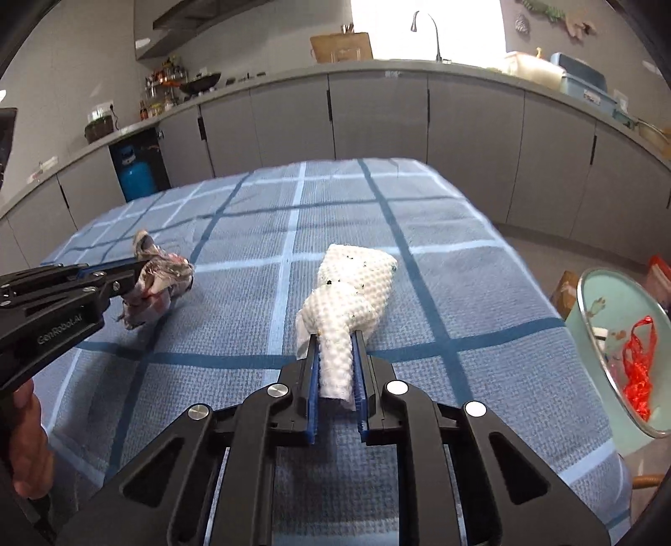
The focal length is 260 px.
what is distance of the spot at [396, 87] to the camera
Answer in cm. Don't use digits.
Eighty-three centimetres
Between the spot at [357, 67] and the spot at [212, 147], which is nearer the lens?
The spot at [357, 67]
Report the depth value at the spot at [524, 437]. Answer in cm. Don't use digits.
Nine centimetres
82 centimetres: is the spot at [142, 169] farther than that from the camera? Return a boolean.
True
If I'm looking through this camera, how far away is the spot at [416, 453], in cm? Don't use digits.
Five centimetres
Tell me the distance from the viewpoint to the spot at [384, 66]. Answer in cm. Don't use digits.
Seventy-seven centimetres
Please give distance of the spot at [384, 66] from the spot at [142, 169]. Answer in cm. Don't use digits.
One hundred sixty-four centimetres
